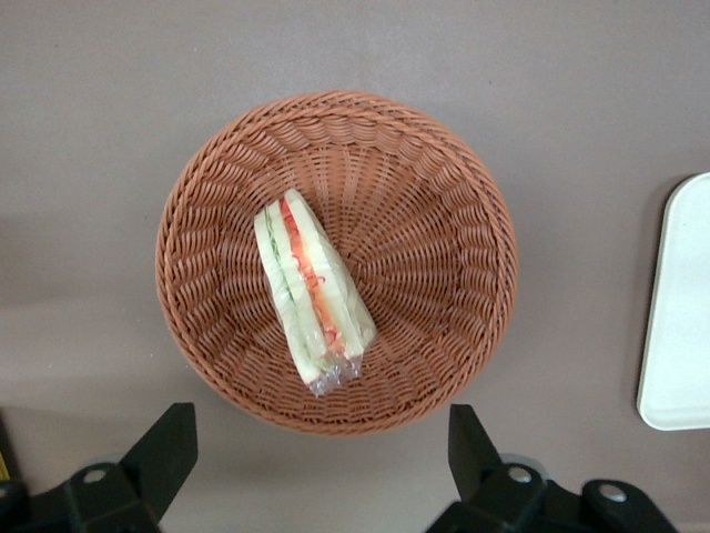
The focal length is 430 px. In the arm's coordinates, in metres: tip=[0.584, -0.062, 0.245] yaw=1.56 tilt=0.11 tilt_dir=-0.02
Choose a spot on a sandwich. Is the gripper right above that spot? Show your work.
Sandwich: pixel (312, 283)
Going straight down, the gripper lands at: (339, 290)
Gap right in the image: about -0.019 m
Gap up in the image: about 0.003 m
Image right, in the arm's axes = (cos(yaw), sin(yaw)) = (cos(1.56), sin(1.56)) = (0.011, 1.000)
Image up, in the arm's axes = (-sin(yaw), cos(yaw)) = (-1.000, 0.011)
Move = gap right * image right + gap up * image up = -0.019 * (0.011, 1.000) + 0.003 * (-1.000, 0.011) = (-0.003, -0.019) m
New position = tip + move = (0.584, -0.062) + (-0.003, -0.019) = (0.581, -0.081) m
Length of the move = sqrt((-0.003)^2 + (-0.019)^2) = 0.019 m
Lined up (within 0.02 m)? 0.019 < 0.02, so yes
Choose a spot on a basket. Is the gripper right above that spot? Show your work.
Basket: pixel (444, 255)
Going straight down, the gripper lands at: (339, 290)
Gap right in the image: about 0.091 m
Gap up in the image: about 0.004 m
Image right, in the arm's axes = (cos(yaw), sin(yaw)) = (cos(1.56), sin(1.56)) = (0.011, 1.000)
Image up, in the arm's axes = (-sin(yaw), cos(yaw)) = (-1.000, 0.011)
Move = gap right * image right + gap up * image up = 0.091 * (0.011, 1.000) + 0.004 * (-1.000, 0.011) = (-0.003, 0.091) m
New position = tip + move = (0.584, -0.062) + (-0.003, 0.091) = (0.581, 0.029) m
Length of the move = sqrt((-0.003)^2 + 0.091^2) = 0.091 m
Lined up (within 0.02 m)? 0.091 >= 0.02, so no
